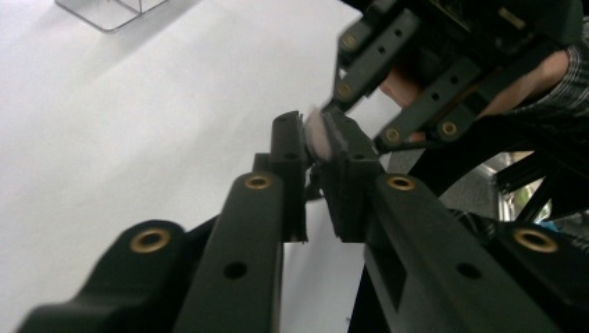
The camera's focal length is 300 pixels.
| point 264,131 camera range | 0.272 meters. |
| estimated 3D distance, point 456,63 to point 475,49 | 0.010 meters. |
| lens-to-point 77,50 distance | 0.252 meters. |
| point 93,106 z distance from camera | 0.230 meters. |
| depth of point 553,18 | 0.119 meters. |
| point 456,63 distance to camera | 0.125 meters. |
